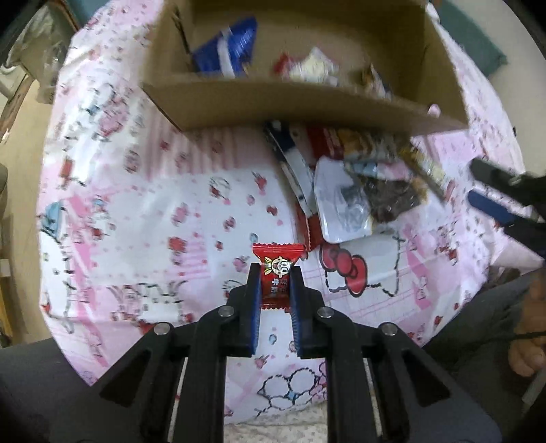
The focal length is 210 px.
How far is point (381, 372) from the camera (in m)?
0.048
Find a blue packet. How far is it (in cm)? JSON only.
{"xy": [224, 54], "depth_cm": 13.2}
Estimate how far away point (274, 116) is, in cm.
15.7
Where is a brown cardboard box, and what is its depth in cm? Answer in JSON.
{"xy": [421, 82], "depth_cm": 17.2}
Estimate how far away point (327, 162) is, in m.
0.172
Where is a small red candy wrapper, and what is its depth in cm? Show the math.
Pixel: (277, 259)
Edges: (278, 244), (278, 308)
Apparent span = 308 − 244 = 64 px
Actual span ≈ 3.7 cm
Depth = focal length × actual span / apparent span = 210 × 3.7 / 64 = 12.1 cm
